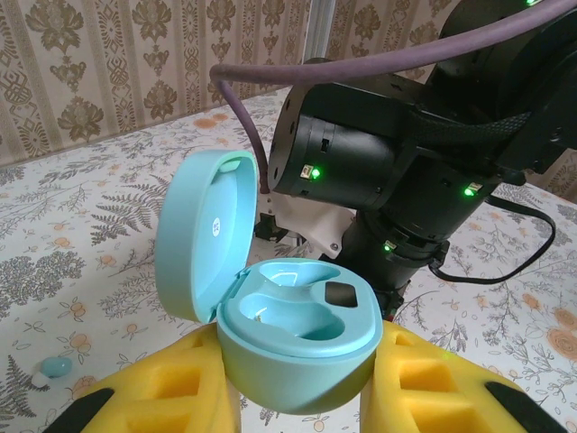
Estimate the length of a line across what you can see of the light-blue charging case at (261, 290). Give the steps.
True size ≈ 5.8 cm
Endpoints: (169, 188), (355, 394)
Apparent size = √((355 - 169)² + (394 - 188)²) = 278 px
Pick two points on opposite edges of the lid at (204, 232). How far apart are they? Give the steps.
True size ≈ 3.7 cm
Endpoints: (188, 318), (220, 151)
Apparent size = √((220 - 188)² + (318 - 151)²) = 170 px
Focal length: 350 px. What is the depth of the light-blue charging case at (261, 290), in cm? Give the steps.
Distance = focal length · true size / apparent size = 350 · 5.8 / 278 = 7.3 cm
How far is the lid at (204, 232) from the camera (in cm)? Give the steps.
Distance = focal length · true size / apparent size = 350 · 3.7 / 170 = 7.6 cm
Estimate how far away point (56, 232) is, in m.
0.393
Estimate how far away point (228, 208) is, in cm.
10.5
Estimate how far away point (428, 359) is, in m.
0.071
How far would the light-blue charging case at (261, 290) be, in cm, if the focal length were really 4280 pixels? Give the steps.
Distance = focal length · true size / apparent size = 4280 · 5.8 / 278 = 89.3 cm
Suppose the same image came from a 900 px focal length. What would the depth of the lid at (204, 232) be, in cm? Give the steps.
Distance = focal length · true size / apparent size = 900 · 3.7 / 170 = 19.6 cm
